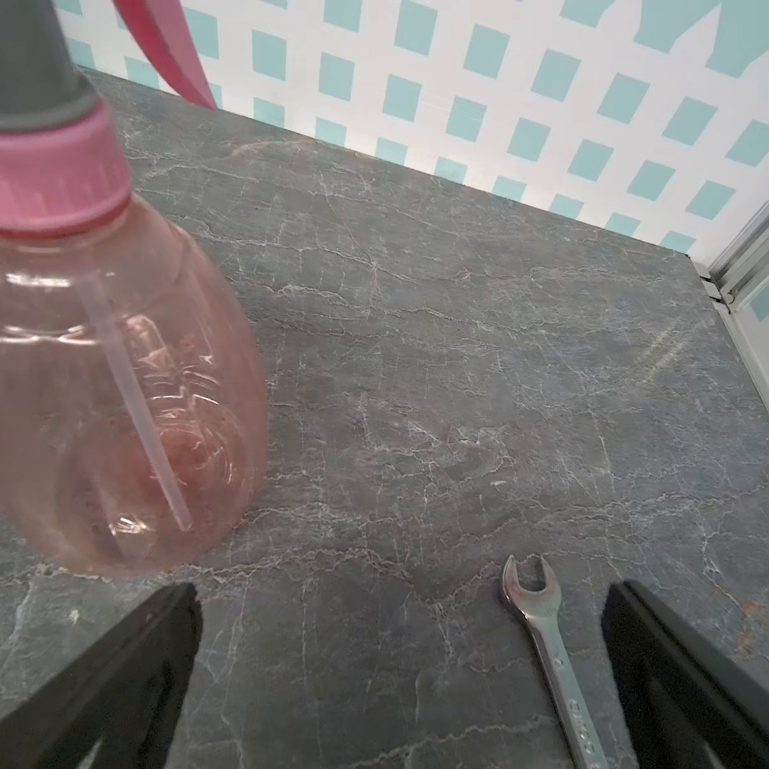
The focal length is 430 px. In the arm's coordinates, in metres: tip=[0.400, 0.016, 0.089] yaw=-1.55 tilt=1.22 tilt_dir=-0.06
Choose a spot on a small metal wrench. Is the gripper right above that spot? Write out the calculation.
Small metal wrench: at (539, 604)
Going straight down, the gripper lands at: (353, 685)
Offset right in the image ≈ 0.073 m
Offset up in the image ≈ 0.027 m
Image right, in the arm's axes = (cos(yaw), sin(yaw)) = (cos(-1.55), sin(-1.55)) = (0.021, -1.000)
Image up, in the arm's axes = (-sin(yaw), cos(yaw)) = (1.000, 0.021)
Move = offset right * image right + offset up * image up = 0.073 * (0.021, -1.000) + 0.027 * (1.000, 0.021) = (0.029, -0.072) m
Goal = tip + move = (0.400, 0.016) + (0.029, -0.072) = (0.429, -0.056) m
Distance to move = sqrt(0.029^2 + (-0.072)^2) = 0.078 m
Lined up (within 0.02 m)? 0.078 >= 0.02, so no
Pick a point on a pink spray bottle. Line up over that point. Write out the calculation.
Pink spray bottle: at (95, 366)
Going straight down, the gripper lands at: (353, 685)
Offset right in the image ≈ -0.074 m
Offset up in the image ≈ 0.037 m
Image right, in the arm's axes = (cos(yaw), sin(yaw)) = (cos(-1.55), sin(-1.55)) = (0.021, -1.000)
Image up, in the arm's axes = (-sin(yaw), cos(yaw)) = (1.000, 0.021)
Move = offset right * image right + offset up * image up = -0.074 * (0.021, -1.000) + 0.037 * (1.000, 0.021) = (0.035, 0.075) m
Goal = tip + move = (0.400, 0.016) + (0.035, 0.075) = (0.435, 0.091) m
Distance to move = sqrt(0.035^2 + 0.075^2) = 0.083 m
Already lined up (within 0.02 m)? 0.083 >= 0.02, so no
